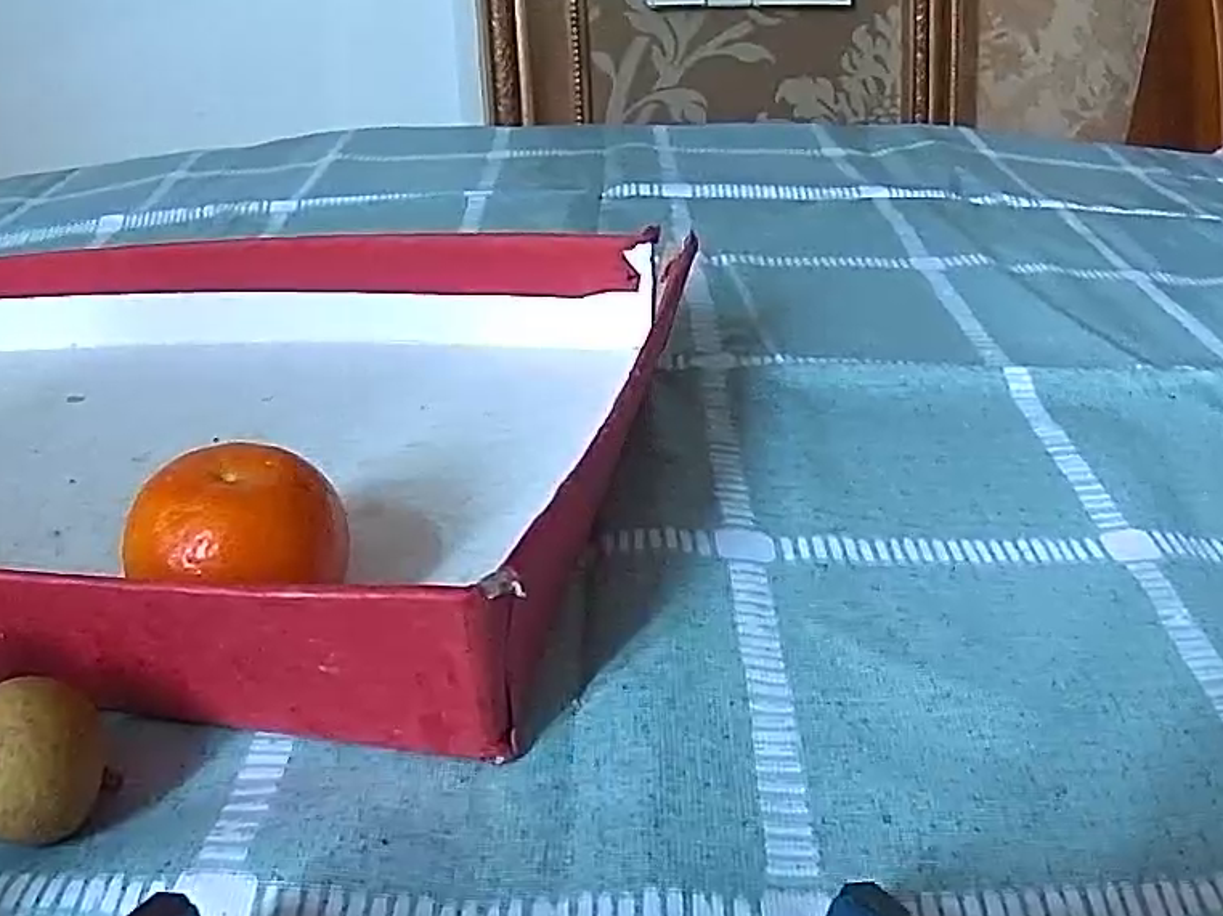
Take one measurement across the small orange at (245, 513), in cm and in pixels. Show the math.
True size ≈ 4.3 cm
Endpoints: (127, 513), (345, 513)
Size in the image = 345 − 127 = 218 px
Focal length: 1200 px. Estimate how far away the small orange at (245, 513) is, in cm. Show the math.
Depth = focal length × true size / size in the image = 1200 × 4.3 / 218 = 23.7 cm
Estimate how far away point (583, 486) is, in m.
0.23
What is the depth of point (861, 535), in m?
0.26
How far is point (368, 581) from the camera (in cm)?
25.2
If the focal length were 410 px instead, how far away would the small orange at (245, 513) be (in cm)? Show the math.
Depth = focal length × true size / size in the image = 410 × 4.3 / 218 = 8.1 cm
